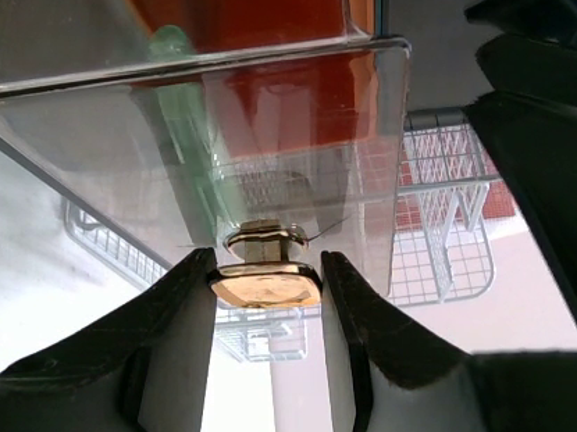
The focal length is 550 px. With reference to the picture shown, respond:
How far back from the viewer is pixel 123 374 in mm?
72

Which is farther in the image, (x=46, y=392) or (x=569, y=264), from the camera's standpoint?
(x=569, y=264)

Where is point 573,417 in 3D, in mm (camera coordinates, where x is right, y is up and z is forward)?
(17, -12, 32)

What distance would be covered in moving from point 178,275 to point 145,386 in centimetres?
4.0

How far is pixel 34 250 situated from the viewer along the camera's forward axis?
0.228m

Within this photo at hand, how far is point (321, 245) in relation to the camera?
0.155m

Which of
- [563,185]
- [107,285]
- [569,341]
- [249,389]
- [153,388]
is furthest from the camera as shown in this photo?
[569,341]

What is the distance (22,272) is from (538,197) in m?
0.192

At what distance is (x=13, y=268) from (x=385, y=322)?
6.88 inches

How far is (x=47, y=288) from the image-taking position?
23.6 centimetres

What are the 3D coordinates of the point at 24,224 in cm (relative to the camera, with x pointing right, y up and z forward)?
(-10.9, -0.3, 22.3)

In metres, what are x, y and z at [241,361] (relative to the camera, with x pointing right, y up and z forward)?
(-0.050, -0.153, 0.575)

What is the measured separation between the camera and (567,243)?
0.155 meters

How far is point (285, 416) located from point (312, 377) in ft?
0.216

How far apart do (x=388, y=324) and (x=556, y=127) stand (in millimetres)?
85

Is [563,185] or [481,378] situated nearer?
[481,378]

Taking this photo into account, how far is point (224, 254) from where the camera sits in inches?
6.07

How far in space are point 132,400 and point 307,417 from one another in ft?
2.471

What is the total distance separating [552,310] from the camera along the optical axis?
773mm

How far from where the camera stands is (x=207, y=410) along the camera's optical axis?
441mm

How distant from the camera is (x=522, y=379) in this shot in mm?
33

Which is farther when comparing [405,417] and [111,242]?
[111,242]

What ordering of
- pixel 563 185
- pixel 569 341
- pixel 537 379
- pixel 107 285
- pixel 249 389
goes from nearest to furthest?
pixel 537 379 < pixel 563 185 < pixel 107 285 < pixel 249 389 < pixel 569 341
